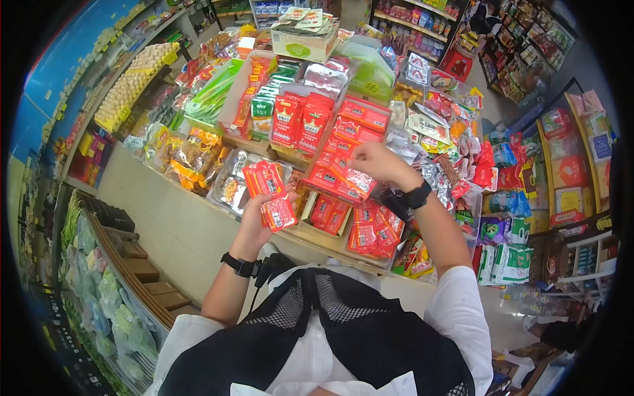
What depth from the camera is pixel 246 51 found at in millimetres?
578

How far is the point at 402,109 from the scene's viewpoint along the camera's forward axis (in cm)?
68.2

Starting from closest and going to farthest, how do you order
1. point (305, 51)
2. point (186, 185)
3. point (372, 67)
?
point (305, 51) → point (372, 67) → point (186, 185)

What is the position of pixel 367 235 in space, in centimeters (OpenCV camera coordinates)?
(14.9, 13.2, 56.2)

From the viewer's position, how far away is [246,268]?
1.247 feet

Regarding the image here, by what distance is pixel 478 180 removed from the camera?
1.886ft

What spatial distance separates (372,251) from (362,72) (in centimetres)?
54.7

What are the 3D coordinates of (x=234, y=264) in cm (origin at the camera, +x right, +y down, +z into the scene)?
(-16.7, 15.1, 37.1)

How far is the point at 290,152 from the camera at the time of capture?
1.798ft

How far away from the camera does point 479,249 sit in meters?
1.164

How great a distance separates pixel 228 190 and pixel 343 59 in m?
0.529

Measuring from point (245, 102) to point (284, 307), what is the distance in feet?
1.931

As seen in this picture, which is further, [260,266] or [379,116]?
[379,116]

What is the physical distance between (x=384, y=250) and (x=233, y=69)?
0.833 metres

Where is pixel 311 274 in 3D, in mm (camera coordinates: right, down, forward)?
(-9, 187, 423)

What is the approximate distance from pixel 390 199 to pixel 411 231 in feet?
0.860

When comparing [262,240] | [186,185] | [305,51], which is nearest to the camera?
[262,240]

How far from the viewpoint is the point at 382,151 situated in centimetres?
36.2

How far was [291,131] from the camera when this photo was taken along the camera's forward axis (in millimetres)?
497

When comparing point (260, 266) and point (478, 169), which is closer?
point (260, 266)

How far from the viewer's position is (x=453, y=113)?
27.36 inches

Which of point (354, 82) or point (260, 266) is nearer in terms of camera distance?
point (260, 266)

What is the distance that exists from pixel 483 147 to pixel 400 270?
0.600 m
